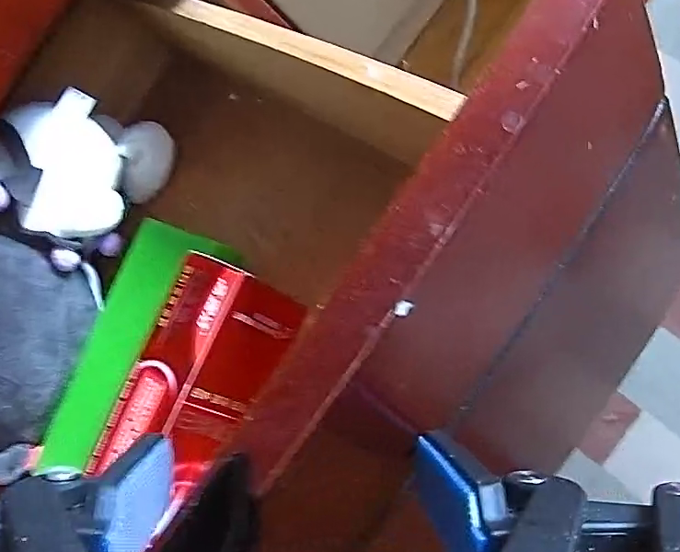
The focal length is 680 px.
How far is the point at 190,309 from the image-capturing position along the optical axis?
26.3 cm

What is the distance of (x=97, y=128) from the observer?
31.1 cm

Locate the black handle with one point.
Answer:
[200,546]

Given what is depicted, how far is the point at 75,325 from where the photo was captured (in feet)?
0.99

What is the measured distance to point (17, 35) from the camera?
0.747 ft

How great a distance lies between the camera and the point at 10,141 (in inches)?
11.32

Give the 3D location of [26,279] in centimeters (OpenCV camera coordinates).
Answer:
(-14.2, 0.1, 28.7)

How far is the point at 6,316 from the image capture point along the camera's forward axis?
0.932ft

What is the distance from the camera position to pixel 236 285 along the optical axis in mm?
263

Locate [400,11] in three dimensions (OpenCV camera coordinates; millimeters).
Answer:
(65, -269, 659)

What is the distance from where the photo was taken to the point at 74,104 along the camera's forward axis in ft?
1.00
